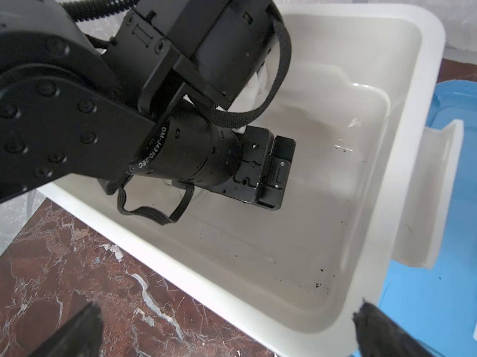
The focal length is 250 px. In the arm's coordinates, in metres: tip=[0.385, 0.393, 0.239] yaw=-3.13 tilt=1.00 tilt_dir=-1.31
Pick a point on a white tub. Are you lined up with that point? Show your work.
White tub: at (283, 269)
Where the gripper would land if it went straight down: (257, 313)
Error right in the image ≈ -0.007 m (measured parallel to the ground, though from here the point appears right of the landing spot)
Error up in the image ≈ 0.043 m
Image right, in the arm's axes = (cos(yaw), sin(yaw)) = (cos(-3.13), sin(-3.13)) = (-1.000, -0.012)
Image up, in the arm's axes = (-sin(yaw), cos(yaw)) = (0.012, -1.000)
Move = error right × image right + error up × image up = -0.007 × (-1.000, -0.012) + 0.043 × (0.012, -1.000) = (0.008, -0.043) m
New position = tip + move = (0.385, 0.393) + (0.008, -0.043) = (0.393, 0.350) m
Distance to move = √(0.008² + (-0.043)²) = 0.044 m
Lined up (within 0.02 m)? 0.044 ≥ 0.02, so no
